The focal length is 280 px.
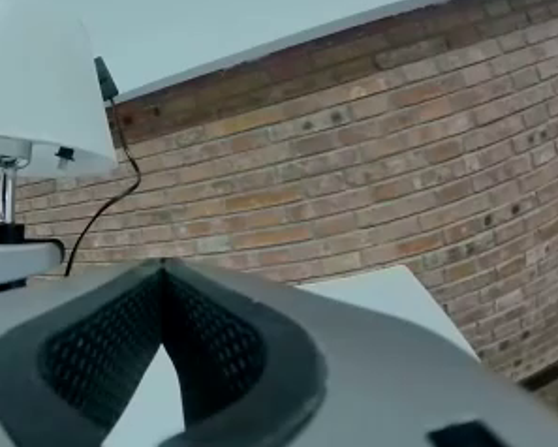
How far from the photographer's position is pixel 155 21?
1.982 ft

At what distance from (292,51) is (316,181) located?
1.274ft

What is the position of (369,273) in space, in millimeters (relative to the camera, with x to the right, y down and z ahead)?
(264, 149, 907)

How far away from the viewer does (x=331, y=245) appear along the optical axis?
2.959 feet

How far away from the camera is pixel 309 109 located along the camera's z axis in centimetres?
80.4

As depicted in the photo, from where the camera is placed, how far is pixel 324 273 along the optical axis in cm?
92.4

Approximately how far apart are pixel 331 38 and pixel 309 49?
77mm

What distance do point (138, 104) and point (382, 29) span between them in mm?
820

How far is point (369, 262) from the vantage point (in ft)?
2.99

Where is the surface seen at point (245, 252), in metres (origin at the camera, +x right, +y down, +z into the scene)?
(-0.101, 0.091, 0.916)

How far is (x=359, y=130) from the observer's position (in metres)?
0.82

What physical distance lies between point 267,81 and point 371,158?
1.222 ft

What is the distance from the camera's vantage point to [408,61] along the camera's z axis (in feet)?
2.51

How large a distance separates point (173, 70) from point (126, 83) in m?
0.15

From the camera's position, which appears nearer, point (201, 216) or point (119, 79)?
point (119, 79)

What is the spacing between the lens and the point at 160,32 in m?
0.61

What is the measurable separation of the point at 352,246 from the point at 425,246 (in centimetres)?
22.2

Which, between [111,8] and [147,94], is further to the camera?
[147,94]

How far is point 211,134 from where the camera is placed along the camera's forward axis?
0.83 m

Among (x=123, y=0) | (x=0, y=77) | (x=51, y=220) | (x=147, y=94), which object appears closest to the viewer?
(x=0, y=77)

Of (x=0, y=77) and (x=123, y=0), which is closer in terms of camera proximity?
(x=0, y=77)

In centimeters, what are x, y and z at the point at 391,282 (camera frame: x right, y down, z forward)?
(30.0, 16.3, 82.2)

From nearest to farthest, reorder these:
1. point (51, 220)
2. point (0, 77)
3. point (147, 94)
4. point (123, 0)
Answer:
point (0, 77)
point (123, 0)
point (147, 94)
point (51, 220)
